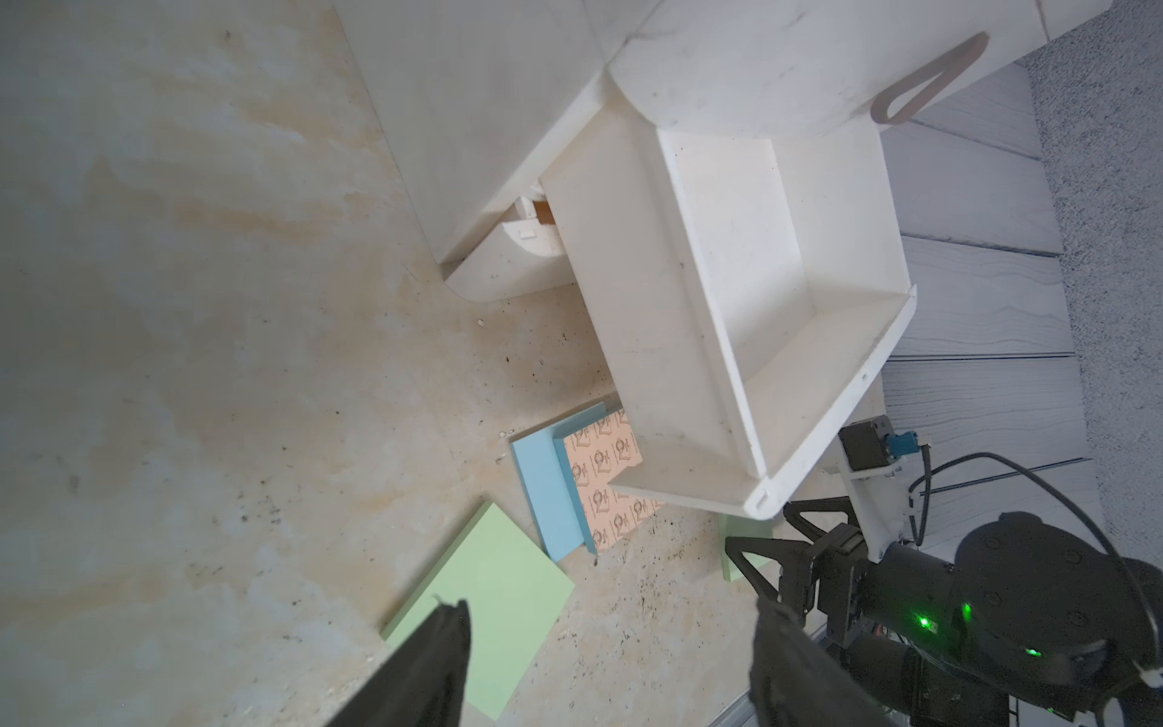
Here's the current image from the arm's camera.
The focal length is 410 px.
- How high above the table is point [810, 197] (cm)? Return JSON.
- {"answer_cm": 10.4}
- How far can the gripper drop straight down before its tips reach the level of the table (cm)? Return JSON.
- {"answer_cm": 14.7}
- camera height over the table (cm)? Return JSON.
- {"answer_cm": 22.7}
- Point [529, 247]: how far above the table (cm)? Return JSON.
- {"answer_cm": 7.3}
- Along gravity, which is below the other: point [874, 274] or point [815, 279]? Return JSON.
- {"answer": "point [815, 279]"}
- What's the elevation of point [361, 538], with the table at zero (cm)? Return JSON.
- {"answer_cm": 0.0}
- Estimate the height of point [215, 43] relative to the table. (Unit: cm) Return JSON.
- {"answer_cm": 0.0}
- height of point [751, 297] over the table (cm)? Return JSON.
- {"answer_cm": 8.0}
